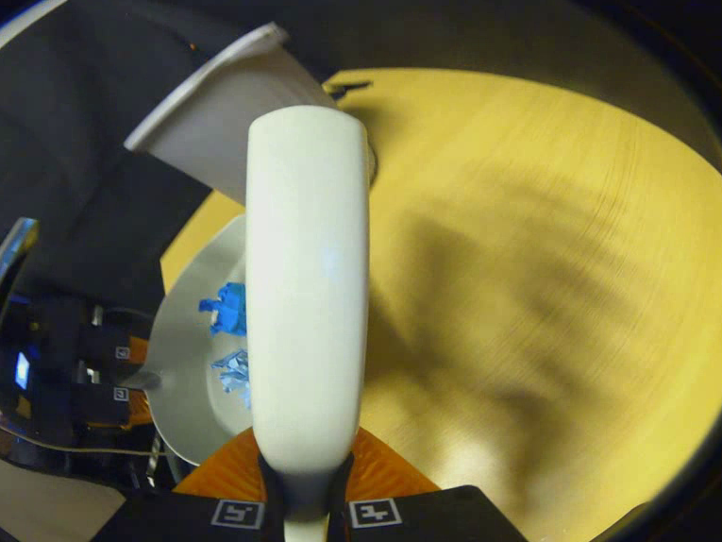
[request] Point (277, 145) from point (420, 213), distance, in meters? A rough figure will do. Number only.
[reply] 0.16
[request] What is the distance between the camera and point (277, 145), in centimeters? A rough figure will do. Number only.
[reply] 9
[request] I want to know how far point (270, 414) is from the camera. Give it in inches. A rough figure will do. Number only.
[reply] 3
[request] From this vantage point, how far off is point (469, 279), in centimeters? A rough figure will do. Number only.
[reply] 19
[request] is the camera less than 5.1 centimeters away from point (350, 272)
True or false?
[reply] false
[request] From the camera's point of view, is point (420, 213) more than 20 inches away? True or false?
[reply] false
